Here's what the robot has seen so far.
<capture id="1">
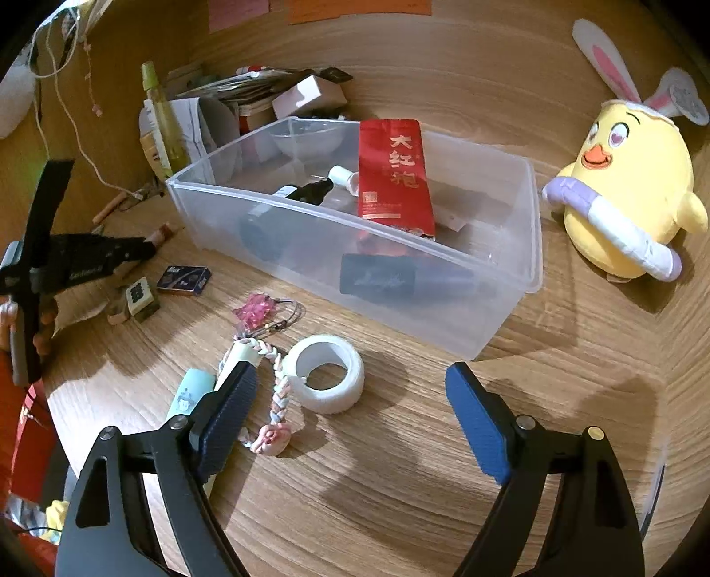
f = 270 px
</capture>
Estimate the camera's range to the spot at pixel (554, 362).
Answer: ~0.141 meters.
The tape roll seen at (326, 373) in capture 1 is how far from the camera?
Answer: ~0.152 meters.
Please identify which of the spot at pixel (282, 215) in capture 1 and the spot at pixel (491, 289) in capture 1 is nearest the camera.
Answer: The spot at pixel (491, 289) in capture 1.
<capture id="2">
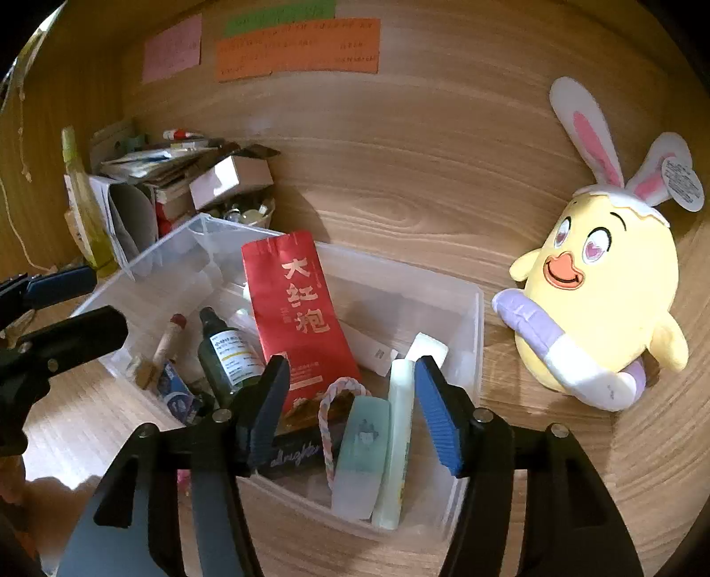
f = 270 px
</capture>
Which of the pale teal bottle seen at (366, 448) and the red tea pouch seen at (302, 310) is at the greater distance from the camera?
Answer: The red tea pouch.
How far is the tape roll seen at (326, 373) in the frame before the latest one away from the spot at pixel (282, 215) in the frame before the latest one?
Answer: ~0.091 meters.
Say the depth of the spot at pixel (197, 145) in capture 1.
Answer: ~0.279 meters.
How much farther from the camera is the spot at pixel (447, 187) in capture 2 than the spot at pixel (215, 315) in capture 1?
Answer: 0.073 meters.
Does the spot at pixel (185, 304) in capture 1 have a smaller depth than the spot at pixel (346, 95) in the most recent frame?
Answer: Yep.
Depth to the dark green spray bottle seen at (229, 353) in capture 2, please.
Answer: ~0.158 meters.
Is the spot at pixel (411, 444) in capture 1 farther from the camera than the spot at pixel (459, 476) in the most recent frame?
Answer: Yep.
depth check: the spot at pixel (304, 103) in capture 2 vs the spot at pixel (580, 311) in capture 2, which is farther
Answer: The spot at pixel (304, 103) in capture 2.
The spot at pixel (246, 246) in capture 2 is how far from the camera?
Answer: ~0.188 meters.
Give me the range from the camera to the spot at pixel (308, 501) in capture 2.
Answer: ~0.078 meters.
